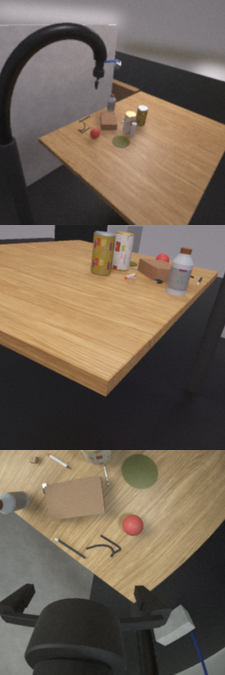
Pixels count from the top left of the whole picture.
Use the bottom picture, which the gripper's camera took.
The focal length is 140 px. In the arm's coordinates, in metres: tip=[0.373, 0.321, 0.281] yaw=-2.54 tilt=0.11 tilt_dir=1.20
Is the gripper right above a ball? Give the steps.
Ball: pixel (133, 525)
Spot straight below the gripper: (100, 524)
Error right in the image ≈ 0.084 m
Error up in the image ≈ 0.015 m
Image right, in the arm's axes = (cos(yaw), sin(yaw)) = (cos(-2.54), sin(-2.54)) = (-0.824, -0.566)
Image up, in the arm's axes = (-sin(yaw), cos(yaw)) = (0.566, -0.824)
Move = error right · image right + error up · image up = 0.084 · (-0.824, -0.566) + 0.015 · (0.566, -0.824) = (-0.061, -0.060) m
Goal = tip + move = (0.373, 0.321) + (-0.061, -0.060) = (0.312, 0.261) m
Distance to move = √((-0.061)² + (-0.060)²) = 0.086 m
Lined up (within 0.02 m)? 0.086 ≥ 0.02, so no
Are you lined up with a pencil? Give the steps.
Pencil: pixel (70, 548)
Spot straight below the gripper: (100, 524)
Error right in the image ≈ -0.087 m
Error up in the image ≈ -0.075 m
Image right, in the arm's axes = (cos(yaw), sin(yaw)) = (cos(-2.54), sin(-2.54)) = (-0.824, -0.566)
Image up, in the arm's axes = (-sin(yaw), cos(yaw)) = (0.566, -0.824)
Move = error right · image right + error up · image up = -0.087 · (-0.824, -0.566) + (-0.075) · (0.566, -0.824) = (0.029, 0.111) m
Goal = tip + move = (0.373, 0.321) + (0.029, 0.111) = (0.402, 0.432) m
Distance to move = √(0.029² + 0.111²) = 0.115 m
Lined up (within 0.02 m)? 0.115 ≥ 0.02, so no
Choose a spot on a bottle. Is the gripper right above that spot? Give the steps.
Bottle: pixel (10, 502)
Spot straight below the gripper: (100, 524)
Error right in the image ≈ -0.217 m
Error up in the image ≈ 0.083 m
Image right, in the arm's axes = (cos(yaw), sin(yaw)) = (cos(-2.54), sin(-2.54)) = (-0.824, -0.566)
Image up, in the arm's axes = (-sin(yaw), cos(yaw)) = (0.566, -0.824)
Move = error right · image right + error up · image up = -0.217 · (-0.824, -0.566) + 0.083 · (0.566, -0.824) = (0.226, 0.054) m
Goal = tip + move = (0.373, 0.321) + (0.226, 0.054) = (0.599, 0.375) m
Distance to move = √(0.226² + 0.054²) = 0.232 m
Lined up (within 0.02 m)? 0.232 ≥ 0.02, so no
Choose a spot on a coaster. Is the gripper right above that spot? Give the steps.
Coaster: pixel (139, 471)
Spot straight below the gripper: (100, 524)
Error right in the image ≈ 0.103 m
Error up in the image ≈ 0.156 m
Image right, in the arm's axes = (cos(yaw), sin(yaw)) = (cos(-2.54), sin(-2.54)) = (-0.824, -0.566)
Image up, in the arm's axes = (-sin(yaw), cos(yaw)) = (0.566, -0.824)
Move = error right · image right + error up · image up = 0.103 · (-0.824, -0.566) + 0.156 · (0.566, -0.824) = (0.003, -0.187) m
Goal = tip + move = (0.373, 0.321) + (0.003, -0.187) = (0.376, 0.134) m
Distance to move = √(0.003² + (-0.187)²) = 0.187 m
Lined up (within 0.02 m)? 0.187 ≥ 0.02, so no
